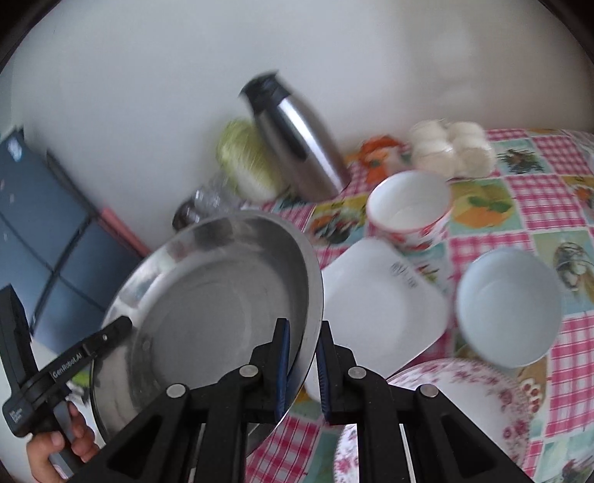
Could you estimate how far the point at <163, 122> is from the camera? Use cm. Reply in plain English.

Close to 64.2 cm.

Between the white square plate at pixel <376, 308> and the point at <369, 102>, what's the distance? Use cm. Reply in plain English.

45.3 cm

